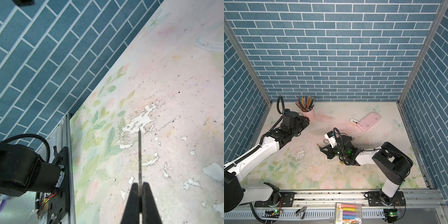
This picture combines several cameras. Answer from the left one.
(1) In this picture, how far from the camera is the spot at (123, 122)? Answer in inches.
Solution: Somewhere near 11.7 inches.
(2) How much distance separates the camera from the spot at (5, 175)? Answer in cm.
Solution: Roughly 29.0 centimeters.
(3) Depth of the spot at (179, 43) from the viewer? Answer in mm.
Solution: The camera is 281 millimeters from the spot at (179, 43).
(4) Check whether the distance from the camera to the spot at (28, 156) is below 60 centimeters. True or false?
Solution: true
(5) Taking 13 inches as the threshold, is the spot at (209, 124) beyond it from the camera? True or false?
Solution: false
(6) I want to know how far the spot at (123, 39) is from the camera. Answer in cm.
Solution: I'd estimate 56.0 centimeters.
